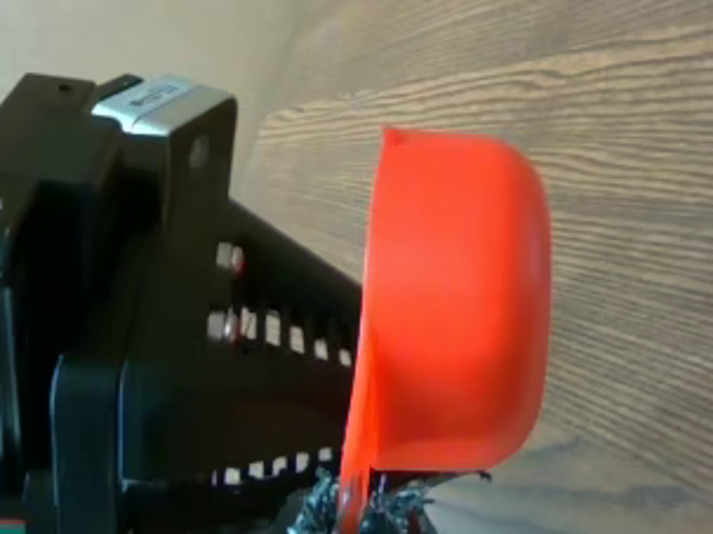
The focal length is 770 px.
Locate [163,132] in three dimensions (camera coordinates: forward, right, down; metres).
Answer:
(0.131, -0.033, -0.023)

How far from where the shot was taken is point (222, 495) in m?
0.14

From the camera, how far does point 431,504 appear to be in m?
0.33

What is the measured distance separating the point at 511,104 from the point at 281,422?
0.30 metres

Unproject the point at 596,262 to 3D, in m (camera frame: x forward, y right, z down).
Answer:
(0.292, 0.092, -0.002)

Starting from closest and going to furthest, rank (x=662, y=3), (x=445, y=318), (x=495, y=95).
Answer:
1. (x=445, y=318)
2. (x=662, y=3)
3. (x=495, y=95)

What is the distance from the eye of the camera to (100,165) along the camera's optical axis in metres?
0.12

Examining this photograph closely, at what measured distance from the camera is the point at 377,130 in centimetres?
52.4

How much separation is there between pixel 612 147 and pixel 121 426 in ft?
0.82

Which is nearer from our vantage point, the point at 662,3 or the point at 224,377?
the point at 224,377

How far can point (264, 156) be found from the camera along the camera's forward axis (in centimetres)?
75.1

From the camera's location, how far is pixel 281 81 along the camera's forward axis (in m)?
0.80

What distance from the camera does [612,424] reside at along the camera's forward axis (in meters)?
0.26

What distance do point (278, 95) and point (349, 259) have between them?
34.6 cm

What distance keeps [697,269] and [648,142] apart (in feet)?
0.21

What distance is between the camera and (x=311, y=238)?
22.27 inches

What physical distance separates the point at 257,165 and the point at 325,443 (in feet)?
2.13

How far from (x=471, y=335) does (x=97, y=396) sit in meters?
0.05

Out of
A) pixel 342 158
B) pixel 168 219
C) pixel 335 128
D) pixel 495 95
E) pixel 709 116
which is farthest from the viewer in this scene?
pixel 335 128

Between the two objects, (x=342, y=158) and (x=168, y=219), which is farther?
(x=342, y=158)

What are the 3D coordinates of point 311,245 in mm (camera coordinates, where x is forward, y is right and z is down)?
(559, -32, -16)

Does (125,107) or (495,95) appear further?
(495,95)

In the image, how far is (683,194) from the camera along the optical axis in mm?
265
